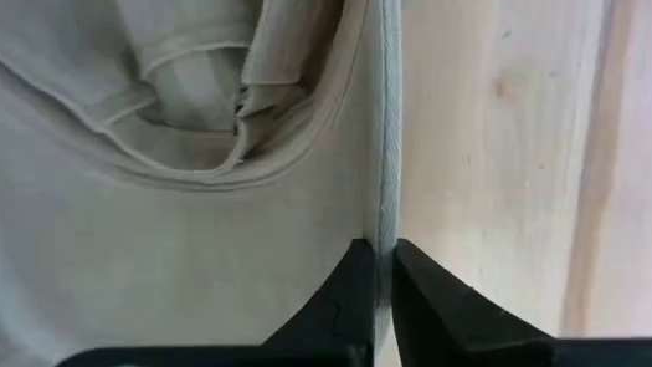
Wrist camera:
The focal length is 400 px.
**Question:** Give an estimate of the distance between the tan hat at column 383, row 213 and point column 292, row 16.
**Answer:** Approximately 0.091 m.

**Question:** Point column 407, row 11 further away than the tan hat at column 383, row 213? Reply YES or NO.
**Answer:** YES.

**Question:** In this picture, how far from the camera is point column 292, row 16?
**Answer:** Approximately 0.154 m.

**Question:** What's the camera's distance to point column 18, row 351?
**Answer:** I'd say 0.206 m.

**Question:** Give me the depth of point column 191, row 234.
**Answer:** Roughly 0.185 m.

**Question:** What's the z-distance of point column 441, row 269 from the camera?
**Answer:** The camera is 0.084 m from point column 441, row 269.

